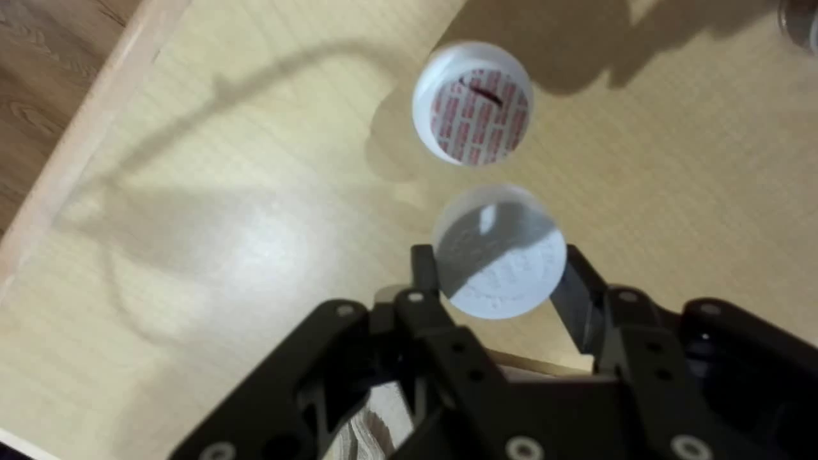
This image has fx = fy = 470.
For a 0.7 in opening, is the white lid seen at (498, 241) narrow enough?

no

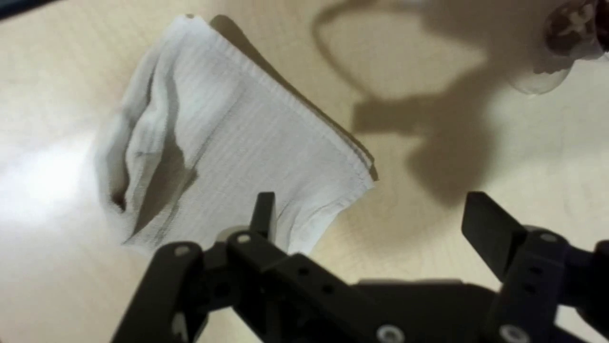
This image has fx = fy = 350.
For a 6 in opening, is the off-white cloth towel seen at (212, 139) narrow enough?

no

